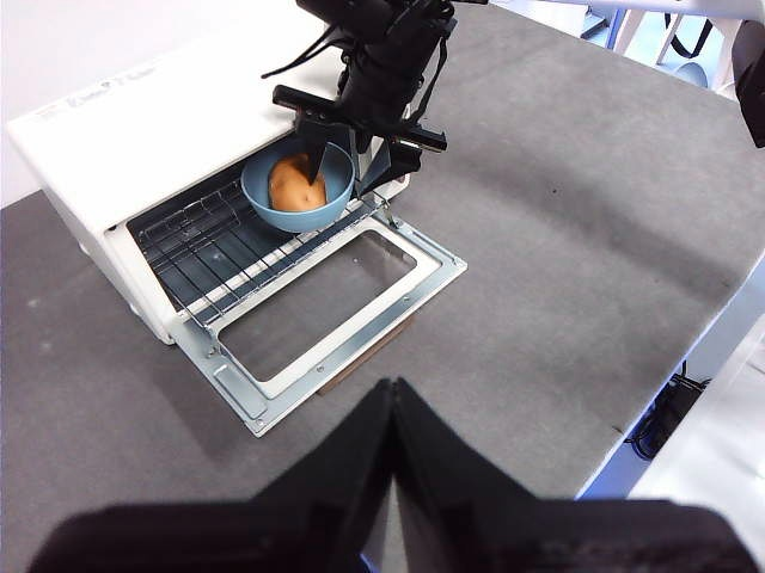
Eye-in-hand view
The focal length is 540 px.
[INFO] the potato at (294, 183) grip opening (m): 0.060
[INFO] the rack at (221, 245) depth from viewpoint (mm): 653
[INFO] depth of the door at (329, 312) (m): 0.630
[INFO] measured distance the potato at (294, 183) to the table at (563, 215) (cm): 35.5
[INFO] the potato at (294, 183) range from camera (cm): 58.7
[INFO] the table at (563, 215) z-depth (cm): 71.4
